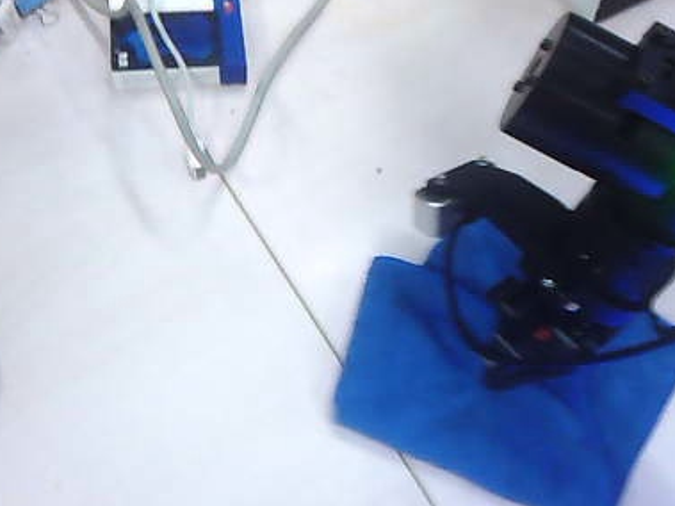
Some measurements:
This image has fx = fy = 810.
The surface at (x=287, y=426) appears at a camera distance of 486mm.
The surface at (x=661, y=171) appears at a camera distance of 348mm.
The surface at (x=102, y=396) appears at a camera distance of 487mm.
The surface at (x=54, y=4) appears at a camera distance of 622mm.
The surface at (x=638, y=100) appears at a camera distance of 333mm.
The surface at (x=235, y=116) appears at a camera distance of 586mm.
